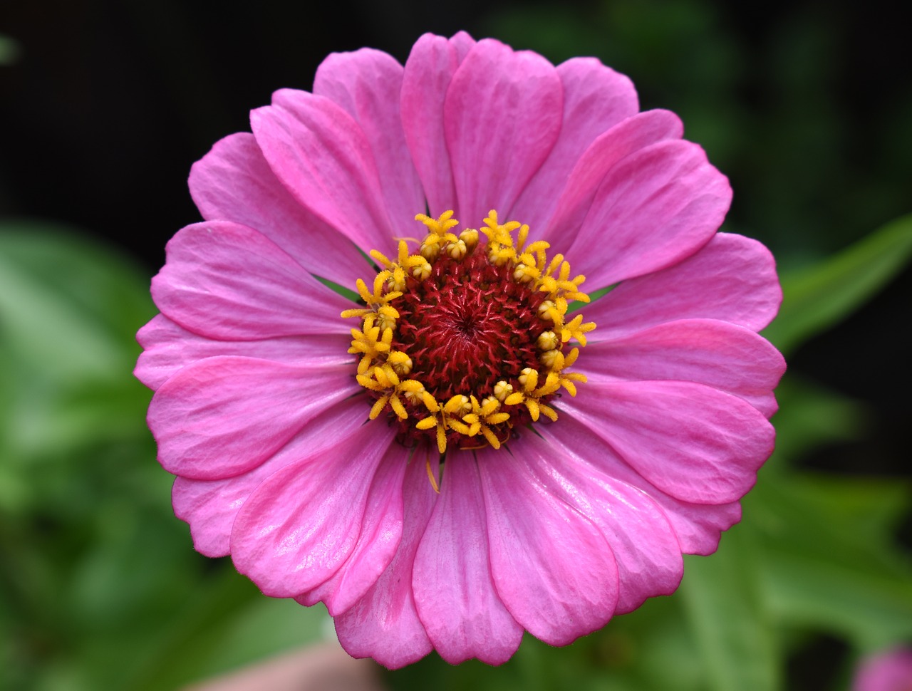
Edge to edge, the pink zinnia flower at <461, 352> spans 6.5 cm.
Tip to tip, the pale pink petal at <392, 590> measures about 2.0 cm.
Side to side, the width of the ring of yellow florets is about 2.7 cm.
